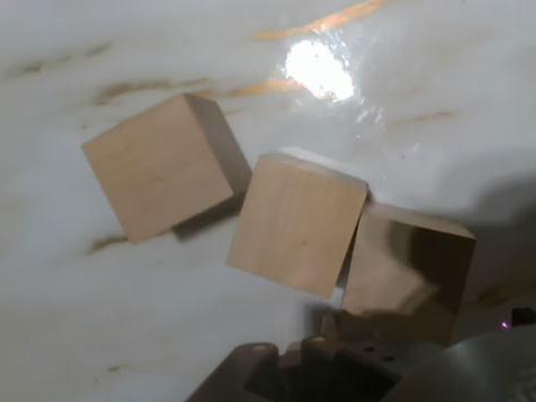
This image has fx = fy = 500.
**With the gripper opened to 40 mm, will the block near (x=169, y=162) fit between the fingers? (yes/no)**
No

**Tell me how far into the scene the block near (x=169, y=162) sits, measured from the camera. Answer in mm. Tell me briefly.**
The block near (x=169, y=162) lies at roughly 213 mm from the camera.

